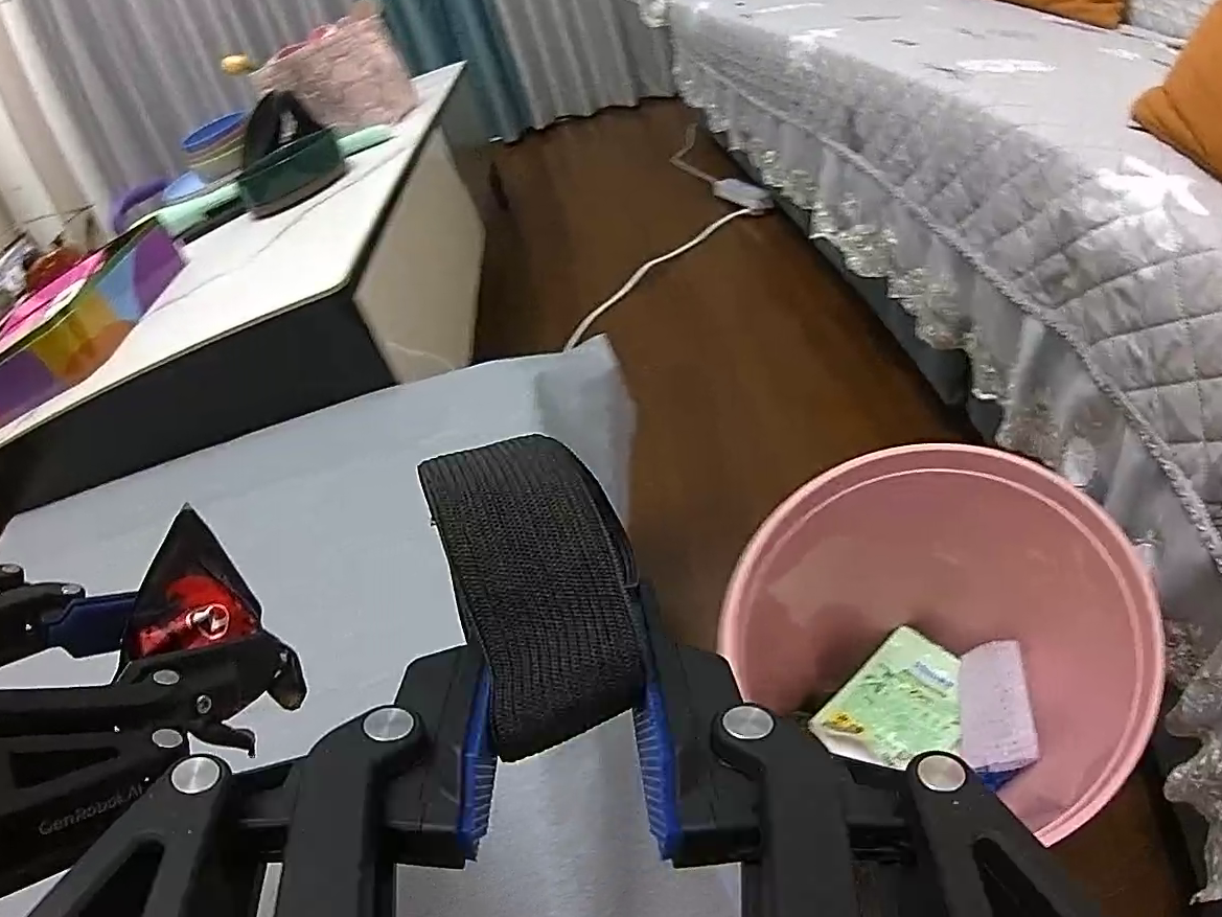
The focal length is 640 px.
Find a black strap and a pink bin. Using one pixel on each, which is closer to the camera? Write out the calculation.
Black strap: pixel (533, 539), depth ≈ 10.6 cm
Pink bin: pixel (963, 544), depth ≈ 36.8 cm
Compare the depths: 10.6 < 36.8
Closer: black strap
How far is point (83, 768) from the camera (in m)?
0.085
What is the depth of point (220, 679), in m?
0.143
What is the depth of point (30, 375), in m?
0.478
